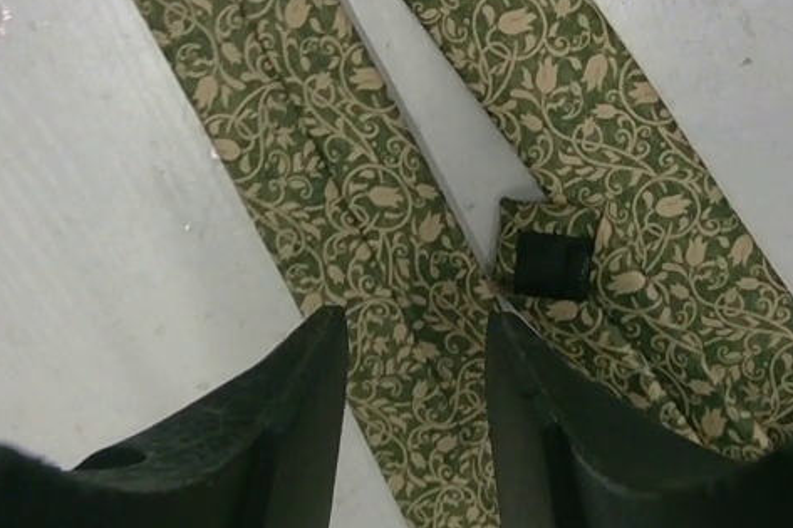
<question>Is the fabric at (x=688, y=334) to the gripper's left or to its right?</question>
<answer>Right.</answer>
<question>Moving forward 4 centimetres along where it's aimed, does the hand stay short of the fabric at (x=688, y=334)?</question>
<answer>No.</answer>
